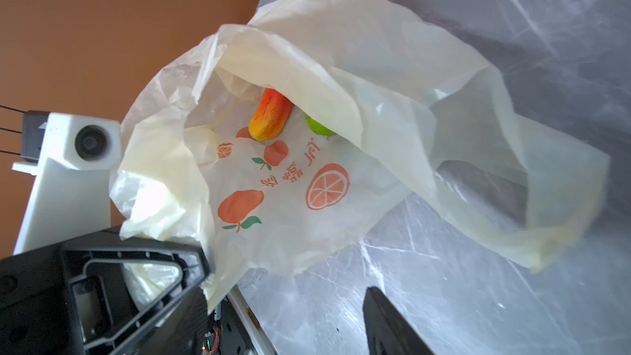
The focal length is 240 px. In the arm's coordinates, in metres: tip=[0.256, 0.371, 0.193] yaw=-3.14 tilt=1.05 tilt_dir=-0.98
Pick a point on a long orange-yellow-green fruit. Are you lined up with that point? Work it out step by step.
Long orange-yellow-green fruit: at (271, 116)
Spot straight below the gripper: (424, 272)
Gap right in the image ≈ -0.166 m
Gap up in the image ≈ 0.195 m
Image right, in the arm's axes = (cos(yaw), sin(yaw)) = (cos(-3.14), sin(-3.14)) = (-1.000, -0.002)
Image up, in the arm's axes = (-sin(yaw), cos(yaw)) = (0.002, -1.000)
Move = gap right × image right + gap up × image up = -0.166 × (-1.000, -0.002) + 0.195 × (0.002, -1.000) = (0.166, -0.195) m
Target = tip + move = (0.256, 0.371) + (0.166, -0.195) = (0.422, 0.176) m
Length of the move = √(0.166² + (-0.195)²) = 0.256 m
Lined up (within 0.02 m)? 0.256 ≥ 0.02, so no
